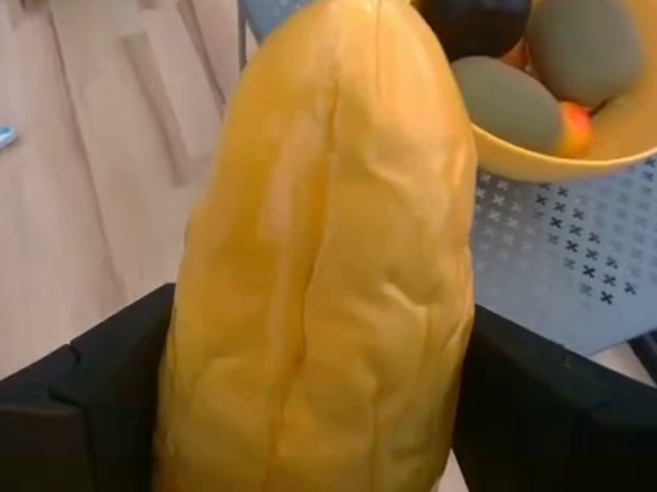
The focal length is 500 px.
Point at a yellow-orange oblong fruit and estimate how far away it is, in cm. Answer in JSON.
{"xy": [324, 312], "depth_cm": 6.7}
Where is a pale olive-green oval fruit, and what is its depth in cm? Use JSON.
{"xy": [582, 36], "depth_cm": 27.7}
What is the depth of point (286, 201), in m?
0.068
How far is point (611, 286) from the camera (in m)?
0.276
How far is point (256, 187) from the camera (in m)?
0.069
